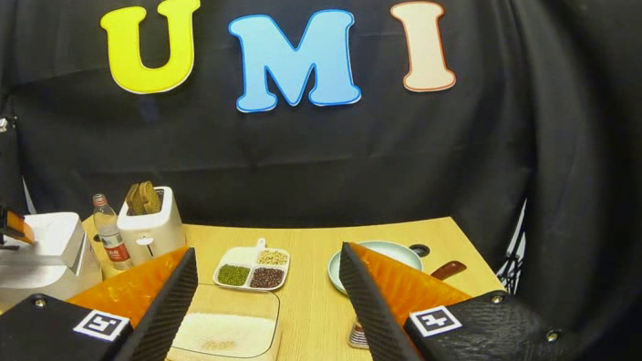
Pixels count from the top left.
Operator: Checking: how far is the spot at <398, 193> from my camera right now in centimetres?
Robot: ~86.9 cm
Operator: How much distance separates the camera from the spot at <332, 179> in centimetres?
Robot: ~84.0 cm
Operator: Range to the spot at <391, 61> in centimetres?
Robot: ~74.0 cm
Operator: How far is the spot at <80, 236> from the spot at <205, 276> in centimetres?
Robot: ~28.4 cm
